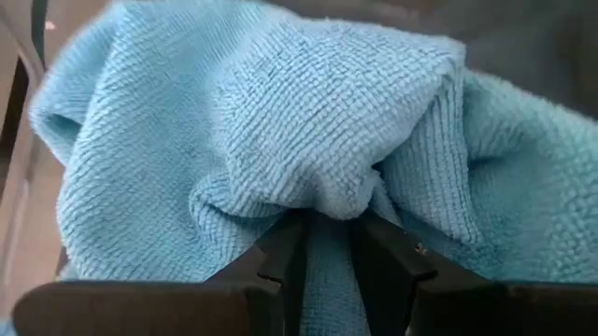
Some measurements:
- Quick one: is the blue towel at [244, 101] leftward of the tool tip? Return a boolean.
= true
